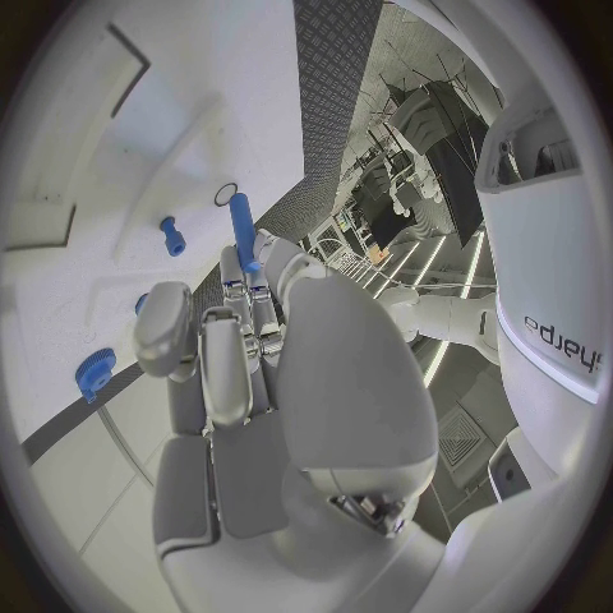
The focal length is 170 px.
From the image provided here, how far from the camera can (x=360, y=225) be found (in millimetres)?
2832

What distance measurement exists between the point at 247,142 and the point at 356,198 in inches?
112.82

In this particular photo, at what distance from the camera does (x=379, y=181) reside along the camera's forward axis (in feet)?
5.152

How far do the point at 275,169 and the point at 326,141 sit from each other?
3.08 inches

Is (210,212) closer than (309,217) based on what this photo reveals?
Yes

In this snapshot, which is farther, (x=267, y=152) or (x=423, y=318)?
(x=423, y=318)

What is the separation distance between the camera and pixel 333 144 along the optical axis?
0.608 ft

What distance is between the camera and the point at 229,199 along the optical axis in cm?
13.1

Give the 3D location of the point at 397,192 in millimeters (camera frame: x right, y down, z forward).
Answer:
(1441, -1347, 2104)

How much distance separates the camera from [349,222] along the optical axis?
9.407 ft

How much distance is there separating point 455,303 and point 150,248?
0.532 m

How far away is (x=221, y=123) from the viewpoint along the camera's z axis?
6.9 centimetres

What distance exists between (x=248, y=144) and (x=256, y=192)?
0.057 metres

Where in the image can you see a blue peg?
[239,230]

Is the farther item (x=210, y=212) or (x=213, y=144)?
(x=210, y=212)

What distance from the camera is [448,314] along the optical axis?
32.4 cm

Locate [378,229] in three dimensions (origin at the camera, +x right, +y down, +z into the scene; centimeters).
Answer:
(130.6, -102.3, 260.3)

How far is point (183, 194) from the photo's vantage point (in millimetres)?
88
